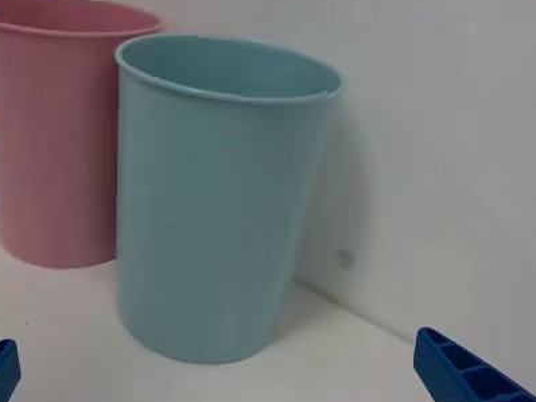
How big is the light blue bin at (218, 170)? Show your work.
Actual size ≈ 26.3 cm
Edges: (228, 39), (228, 362)
Size in pixels = 362 - 39 = 323 px
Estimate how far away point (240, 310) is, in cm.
40.0
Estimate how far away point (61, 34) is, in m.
0.392
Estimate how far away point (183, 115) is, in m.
0.323
